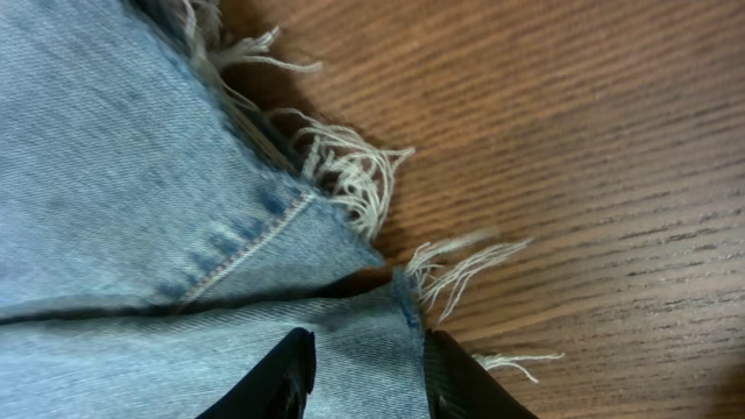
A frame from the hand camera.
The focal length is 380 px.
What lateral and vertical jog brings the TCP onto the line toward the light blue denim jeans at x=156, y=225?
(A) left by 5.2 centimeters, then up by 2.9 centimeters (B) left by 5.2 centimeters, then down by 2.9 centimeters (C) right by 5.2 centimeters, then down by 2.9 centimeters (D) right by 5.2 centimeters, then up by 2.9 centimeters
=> A
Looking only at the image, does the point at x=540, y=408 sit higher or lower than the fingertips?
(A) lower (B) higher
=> A
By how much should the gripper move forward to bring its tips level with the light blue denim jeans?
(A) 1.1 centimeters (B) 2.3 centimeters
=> A
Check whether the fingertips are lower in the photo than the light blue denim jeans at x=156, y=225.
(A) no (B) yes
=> B
